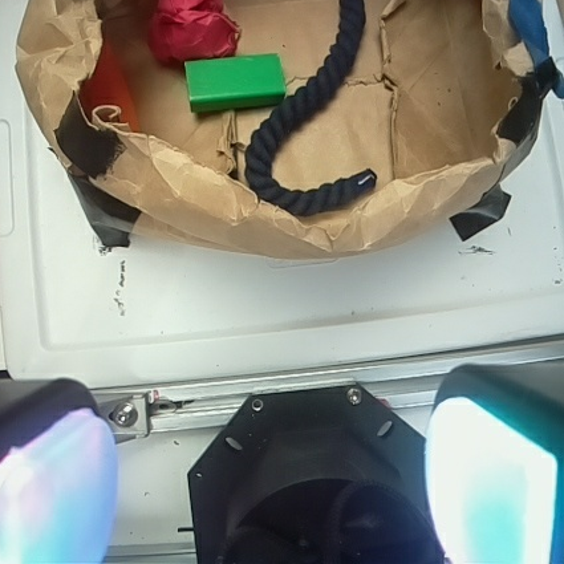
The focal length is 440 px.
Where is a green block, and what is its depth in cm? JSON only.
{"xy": [234, 81], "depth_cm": 27.4}
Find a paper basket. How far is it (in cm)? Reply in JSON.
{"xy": [250, 212], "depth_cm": 16.1}
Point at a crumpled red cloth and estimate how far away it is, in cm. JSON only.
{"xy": [190, 12], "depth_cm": 25.2}
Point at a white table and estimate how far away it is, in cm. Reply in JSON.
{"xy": [288, 300], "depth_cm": 28.6}
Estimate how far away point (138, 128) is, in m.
0.29
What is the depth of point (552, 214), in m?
0.29
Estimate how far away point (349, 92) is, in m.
0.29
